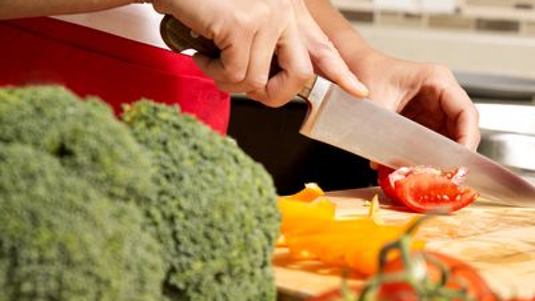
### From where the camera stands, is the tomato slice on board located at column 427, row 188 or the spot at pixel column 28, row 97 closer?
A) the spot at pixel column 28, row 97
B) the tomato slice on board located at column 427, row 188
A) the spot at pixel column 28, row 97

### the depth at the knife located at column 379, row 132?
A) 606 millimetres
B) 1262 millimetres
B) 1262 millimetres

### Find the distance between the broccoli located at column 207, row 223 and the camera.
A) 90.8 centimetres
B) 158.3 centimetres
A) 90.8 centimetres

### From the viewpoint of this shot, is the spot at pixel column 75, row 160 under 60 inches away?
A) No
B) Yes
B) Yes

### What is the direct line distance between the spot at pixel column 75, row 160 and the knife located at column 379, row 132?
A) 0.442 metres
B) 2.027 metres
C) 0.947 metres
A) 0.442 metres

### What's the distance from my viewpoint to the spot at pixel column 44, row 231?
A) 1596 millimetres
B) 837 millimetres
B) 837 millimetres

